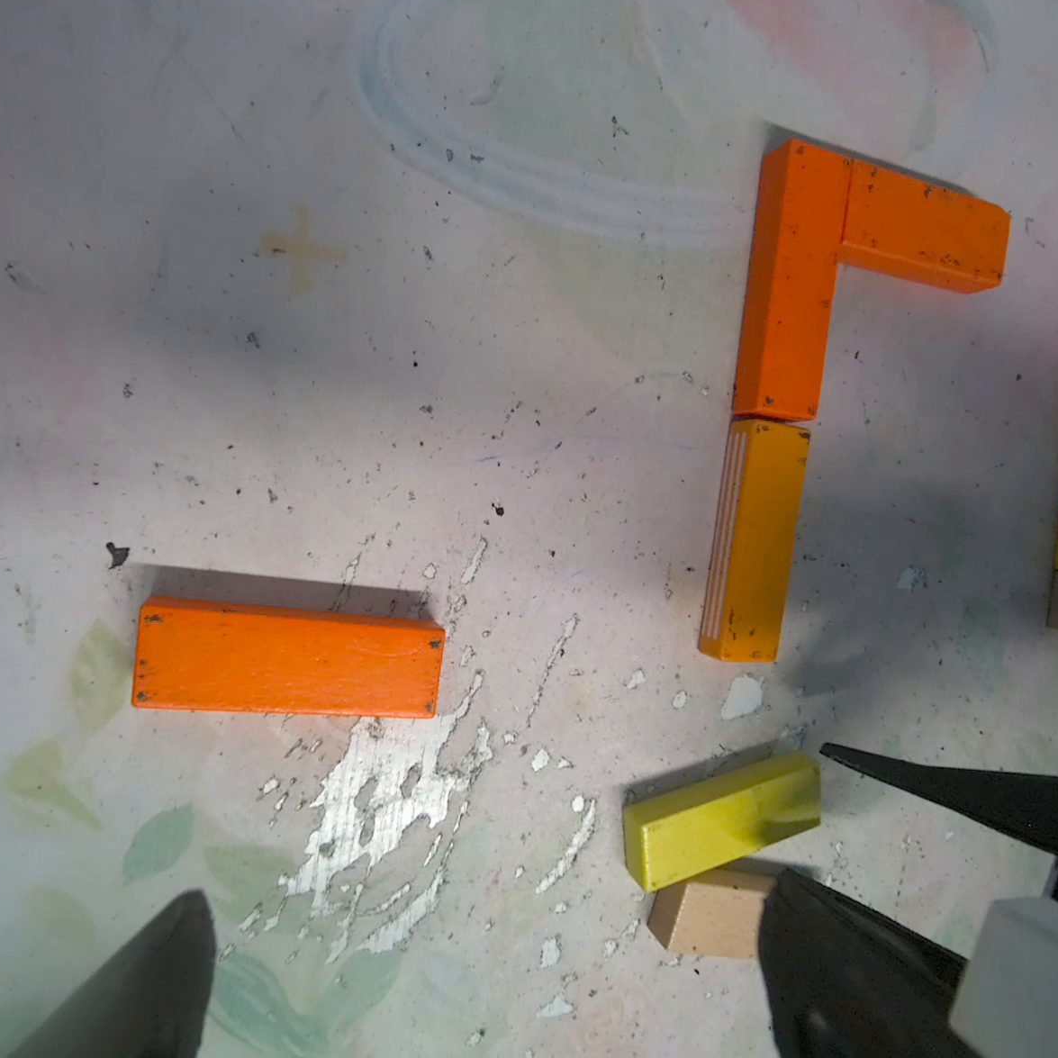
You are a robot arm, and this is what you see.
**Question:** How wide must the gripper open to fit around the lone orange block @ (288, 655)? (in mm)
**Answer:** The width across the lone orange block @ (288, 655) works out to 30 mm.

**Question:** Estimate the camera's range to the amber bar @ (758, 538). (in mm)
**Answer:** Looking through the camera, the amber bar @ (758, 538) is about 232 mm away.

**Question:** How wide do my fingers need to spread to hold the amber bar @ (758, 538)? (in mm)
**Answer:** The true width of the amber bar @ (758, 538) is 32 mm.

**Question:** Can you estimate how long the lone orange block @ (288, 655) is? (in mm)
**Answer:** The longest visible dimension of the lone orange block @ (288, 655) is 88 mm.

